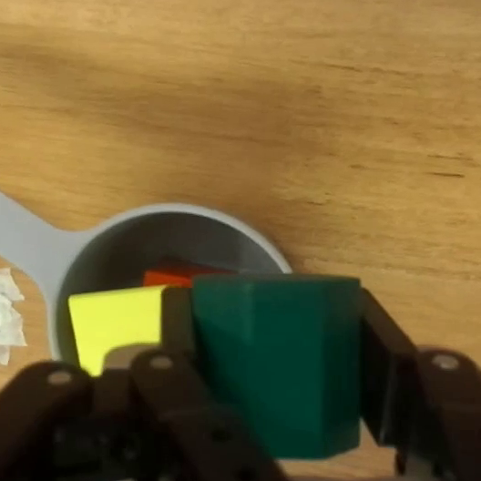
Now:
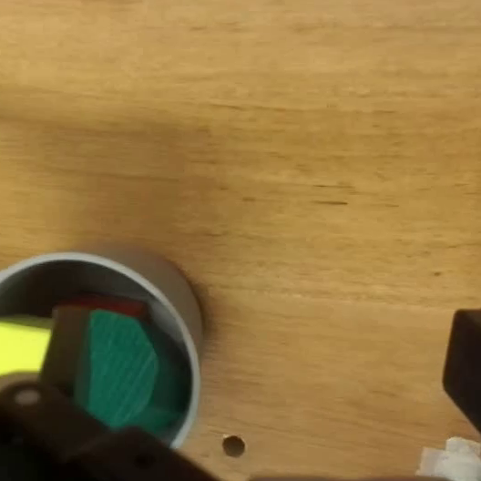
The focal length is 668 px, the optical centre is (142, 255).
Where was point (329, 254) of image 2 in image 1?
[438, 229]
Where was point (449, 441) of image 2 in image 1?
out of view
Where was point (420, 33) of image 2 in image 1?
out of view
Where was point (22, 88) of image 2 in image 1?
[120, 38]
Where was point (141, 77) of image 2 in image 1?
[251, 32]
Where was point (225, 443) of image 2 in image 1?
hidden
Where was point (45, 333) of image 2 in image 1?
[150, 290]
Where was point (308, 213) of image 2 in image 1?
[420, 185]
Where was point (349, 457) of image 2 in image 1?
hidden
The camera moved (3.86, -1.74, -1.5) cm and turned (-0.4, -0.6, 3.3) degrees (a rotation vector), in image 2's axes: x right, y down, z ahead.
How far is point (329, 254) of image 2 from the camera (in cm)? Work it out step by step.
In image 1: (438, 229)
Lens distortion: small
Corrected for the turn = (438, 229) rotated by (0.4, 0.6, -3.3) degrees = (444, 207)
Disparity in x = 444 - 329 = 115 px
Pixels from centre = 444 - 142 = 302 px
Depth = (focal length * move right - pixels from centre * move ahead) / disparity = (668 * 3.86 - 302 * (-1.5)) / 115 = (2578.48 - (-453)) / 115 = 3031.48 / 115 = 26.4 cm
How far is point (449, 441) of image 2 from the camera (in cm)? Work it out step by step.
In image 1: out of view, so can't triangulate
Depth ~ 26.6 cm
